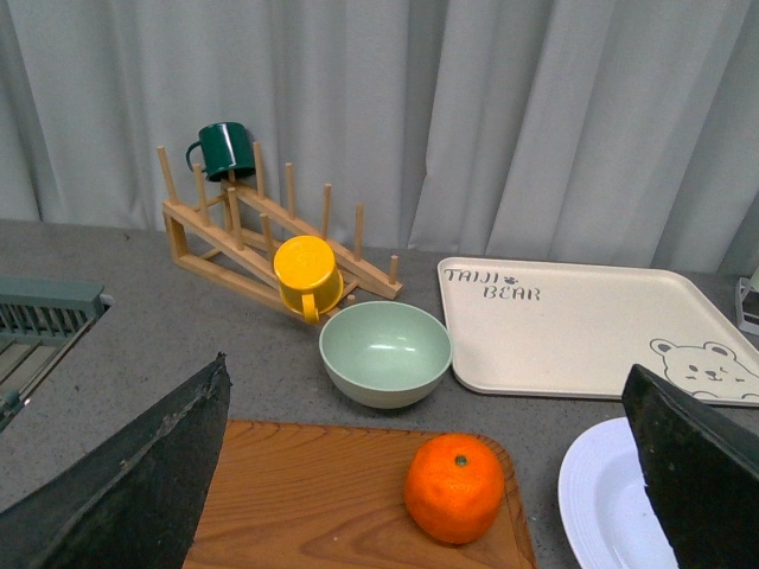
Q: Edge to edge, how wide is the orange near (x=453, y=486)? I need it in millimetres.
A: 69 mm.
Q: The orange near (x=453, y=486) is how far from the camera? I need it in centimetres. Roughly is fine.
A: 33 cm.
